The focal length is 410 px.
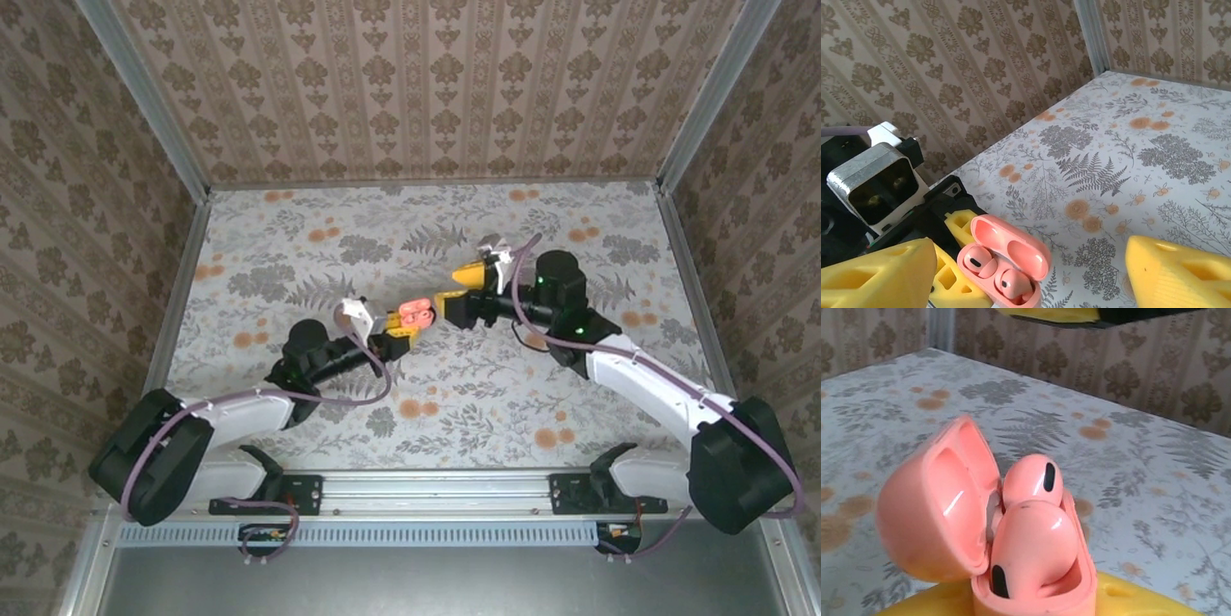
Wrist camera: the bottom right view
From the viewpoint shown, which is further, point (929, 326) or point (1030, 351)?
point (929, 326)

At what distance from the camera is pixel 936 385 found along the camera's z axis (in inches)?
25.56

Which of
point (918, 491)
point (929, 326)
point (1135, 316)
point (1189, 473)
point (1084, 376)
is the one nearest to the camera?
point (918, 491)

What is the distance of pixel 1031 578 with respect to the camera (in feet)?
0.21

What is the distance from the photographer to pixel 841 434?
0.49 m

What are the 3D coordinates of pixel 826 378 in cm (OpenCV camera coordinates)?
(-33.1, -13.7, 66.2)

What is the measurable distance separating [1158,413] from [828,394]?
538 millimetres

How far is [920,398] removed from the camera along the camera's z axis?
0.60 meters

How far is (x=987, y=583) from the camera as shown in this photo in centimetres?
6.6

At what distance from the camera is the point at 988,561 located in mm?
68

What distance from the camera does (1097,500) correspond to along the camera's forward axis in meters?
0.44

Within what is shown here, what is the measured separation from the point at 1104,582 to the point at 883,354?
2.513ft

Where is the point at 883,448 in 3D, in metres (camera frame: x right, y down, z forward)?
(-0.167, -0.017, 0.474)

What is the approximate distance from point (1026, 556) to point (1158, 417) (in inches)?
27.66

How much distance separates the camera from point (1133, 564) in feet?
1.20

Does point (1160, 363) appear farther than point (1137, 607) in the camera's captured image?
Yes

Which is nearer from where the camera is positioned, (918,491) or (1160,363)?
(918,491)

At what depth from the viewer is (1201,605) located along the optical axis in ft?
1.09

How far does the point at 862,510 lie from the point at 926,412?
8.63 inches

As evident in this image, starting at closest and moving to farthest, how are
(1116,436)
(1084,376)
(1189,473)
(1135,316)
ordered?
(1135,316), (1189,473), (1116,436), (1084,376)

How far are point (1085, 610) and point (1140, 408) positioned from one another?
70.7cm

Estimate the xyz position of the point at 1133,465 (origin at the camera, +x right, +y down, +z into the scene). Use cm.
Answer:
(13.6, 0.4, 51.2)
